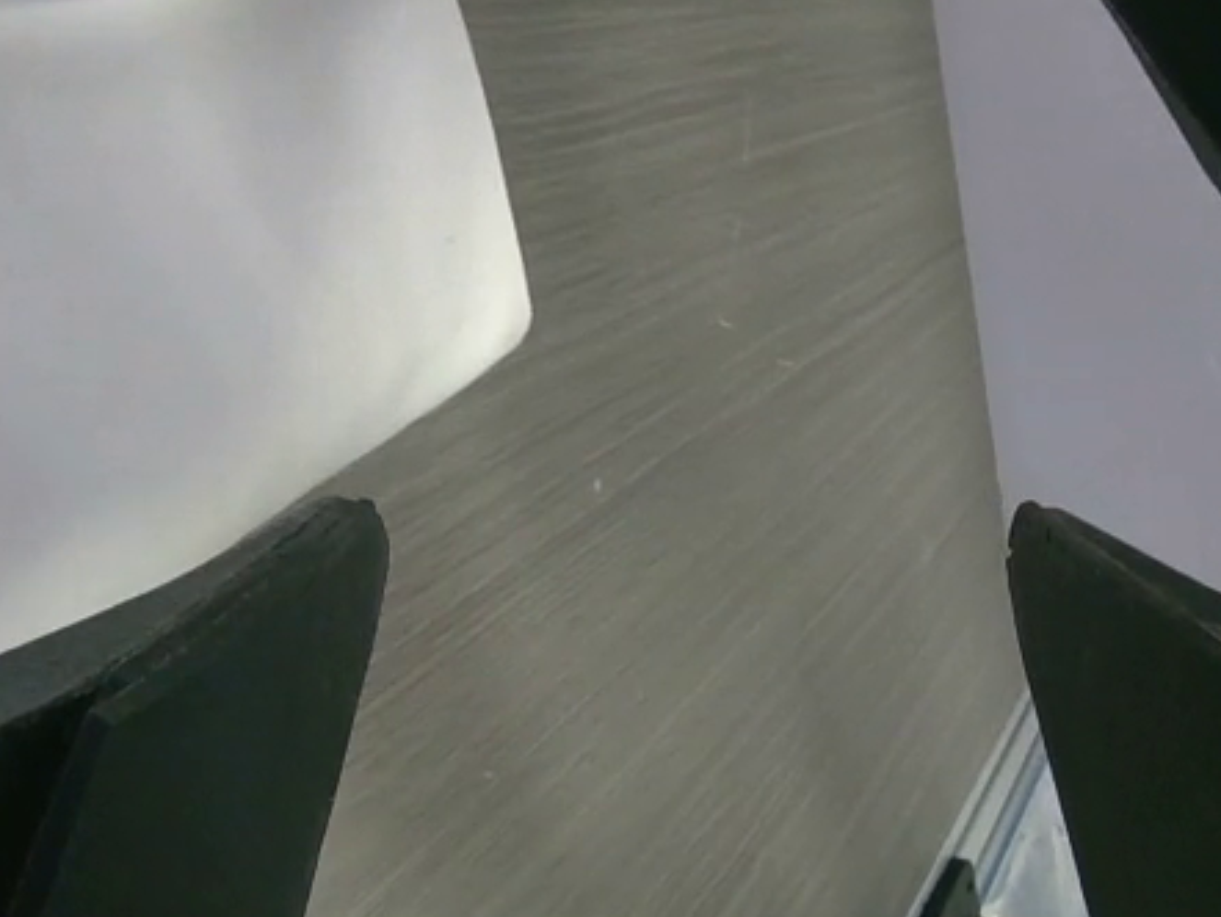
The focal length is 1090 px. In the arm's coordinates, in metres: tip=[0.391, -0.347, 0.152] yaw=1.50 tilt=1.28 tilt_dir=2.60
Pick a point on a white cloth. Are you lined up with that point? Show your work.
White cloth: pixel (172, 219)
Where the gripper would land, going straight down: (156, 532)
Offset right in the image ≈ -0.018 m
Offset up in the image ≈ 0.056 m
Image right, in the arm's axes = (cos(yaw), sin(yaw)) = (cos(1.50), sin(1.50)) = (0.071, 0.997)
Image up, in the arm's axes = (-sin(yaw), cos(yaw)) = (-0.997, 0.071)
Move = offset right × image right + offset up × image up = -0.018 × (0.071, 0.997) + 0.056 × (-0.997, 0.071) = (-0.057, -0.014) m
New position = tip + move = (0.391, -0.347) + (-0.057, -0.014) = (0.334, -0.361) m
Distance to move = √((-0.057)² + (-0.014)²) = 0.059 m
Lined up (within 0.02 m)? 0.059 ≥ 0.02, so no
